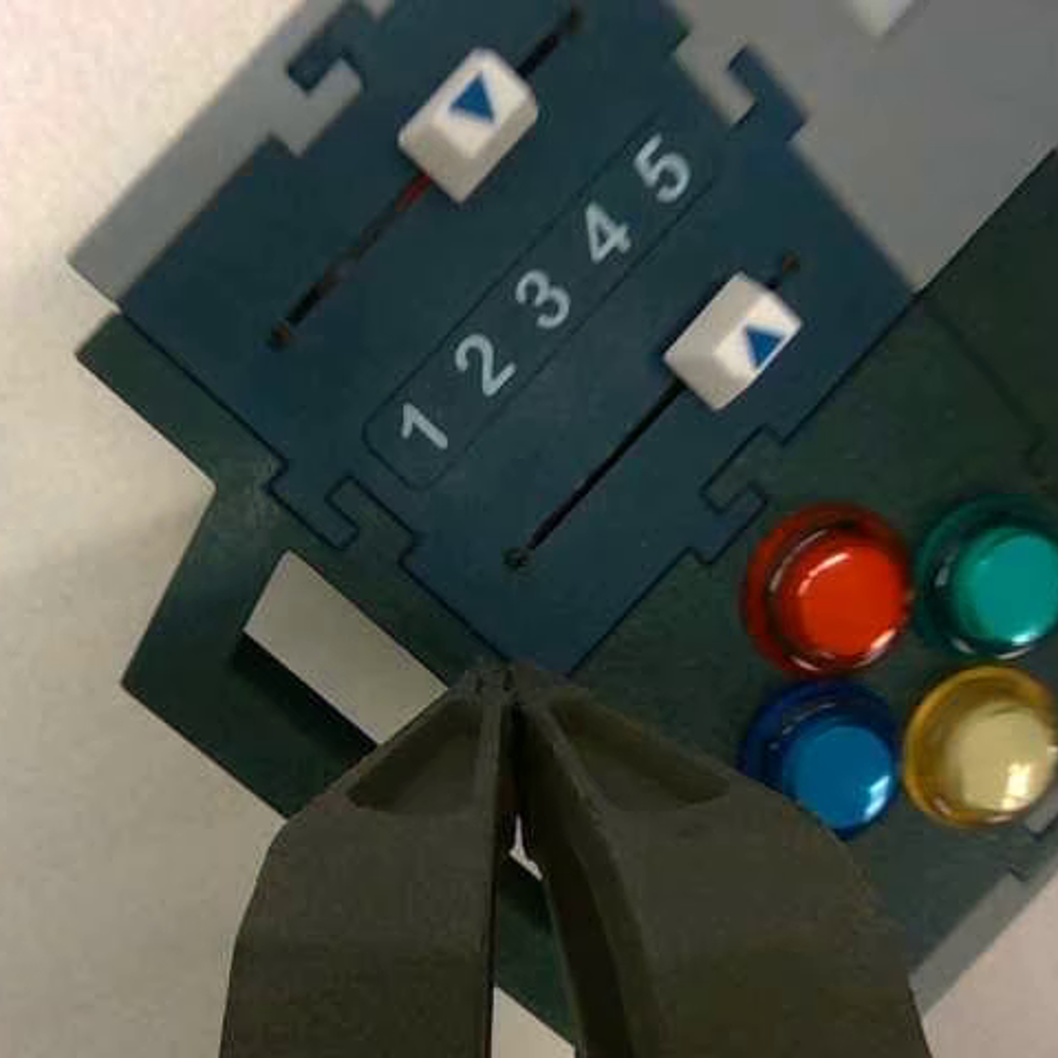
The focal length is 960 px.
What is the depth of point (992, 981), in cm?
20.0
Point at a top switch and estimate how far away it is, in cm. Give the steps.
Position in the image: (477, 115)
Endpoints: (426, 172), (517, 73)
Size in the image = √((517 - 426)² + (172 - 73)²) = 134 px
True size ≈ 2.0 cm
Distance from the camera = focal length · true size / size in the image = 960 · 2.0 / 134 = 14.3 cm
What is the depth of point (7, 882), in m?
0.17
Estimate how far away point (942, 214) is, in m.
0.17
